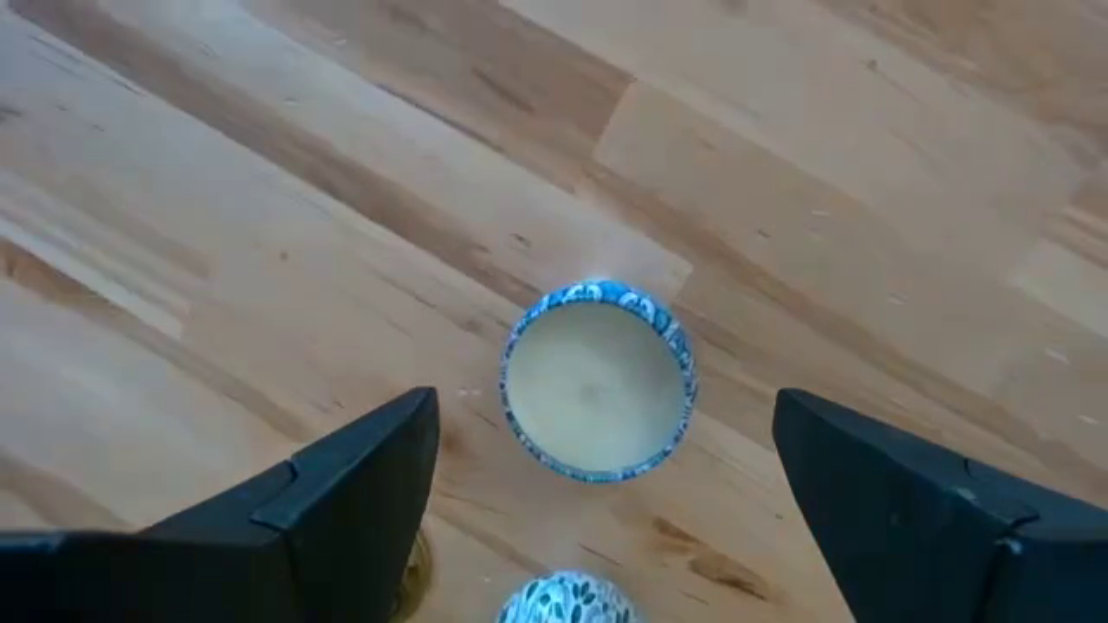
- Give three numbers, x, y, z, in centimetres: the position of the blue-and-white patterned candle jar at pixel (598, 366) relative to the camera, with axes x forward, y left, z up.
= (17.3, -1.0, -1.6)
